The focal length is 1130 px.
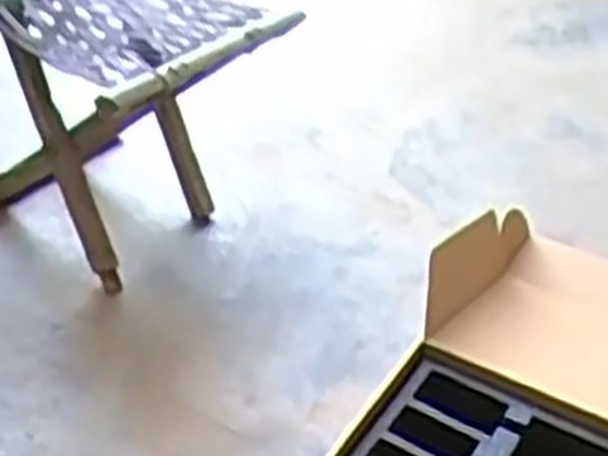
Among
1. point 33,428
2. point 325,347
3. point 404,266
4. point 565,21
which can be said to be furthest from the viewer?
point 565,21

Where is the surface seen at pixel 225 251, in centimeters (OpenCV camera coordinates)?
(-9.3, 2.8, 133.2)

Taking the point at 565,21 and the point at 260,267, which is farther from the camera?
the point at 565,21

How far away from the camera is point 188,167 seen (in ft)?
4.58

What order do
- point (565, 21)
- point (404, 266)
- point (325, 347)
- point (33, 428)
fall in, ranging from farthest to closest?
point (565, 21) → point (404, 266) → point (325, 347) → point (33, 428)

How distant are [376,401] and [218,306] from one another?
258 millimetres

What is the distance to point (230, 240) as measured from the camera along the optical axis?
1.35m

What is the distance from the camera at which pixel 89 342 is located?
1179 mm

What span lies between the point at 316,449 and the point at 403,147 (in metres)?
0.67

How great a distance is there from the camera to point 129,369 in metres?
1.16

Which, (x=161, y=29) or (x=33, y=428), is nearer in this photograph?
(x=33, y=428)

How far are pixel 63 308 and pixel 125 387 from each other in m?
0.15

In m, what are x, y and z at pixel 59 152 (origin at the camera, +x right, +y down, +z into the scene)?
(-0.275, -0.085, 1.260)

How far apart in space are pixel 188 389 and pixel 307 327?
156mm

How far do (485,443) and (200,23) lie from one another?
58.0 cm

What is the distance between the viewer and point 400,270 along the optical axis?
1.35m

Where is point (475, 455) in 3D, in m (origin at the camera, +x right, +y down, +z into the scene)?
(0.152, 0.202, 1.002)

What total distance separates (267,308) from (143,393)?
17.3 cm

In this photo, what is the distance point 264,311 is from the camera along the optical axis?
1221 millimetres

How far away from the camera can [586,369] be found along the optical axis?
4.181ft

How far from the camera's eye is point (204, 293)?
129.8cm

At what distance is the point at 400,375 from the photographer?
1.08m

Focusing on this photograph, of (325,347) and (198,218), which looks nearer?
(325,347)
